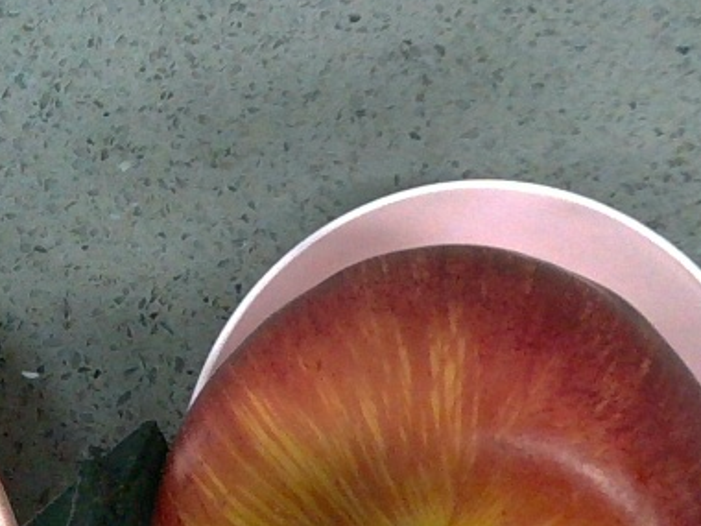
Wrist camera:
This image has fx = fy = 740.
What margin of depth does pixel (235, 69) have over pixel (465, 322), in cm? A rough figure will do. Subtracting the depth of pixel (465, 322) from that of pixel (235, 69) gives 12 cm.
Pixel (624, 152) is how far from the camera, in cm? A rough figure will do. The range from the camera to pixel (624, 152) is 20 cm.
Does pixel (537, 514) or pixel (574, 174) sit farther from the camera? Between pixel (537, 514) and pixel (574, 174), the object deeper in the scene is pixel (574, 174).
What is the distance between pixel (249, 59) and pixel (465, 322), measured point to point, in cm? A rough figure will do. The distance separating pixel (249, 59) and pixel (465, 322) is roughly 14 cm.
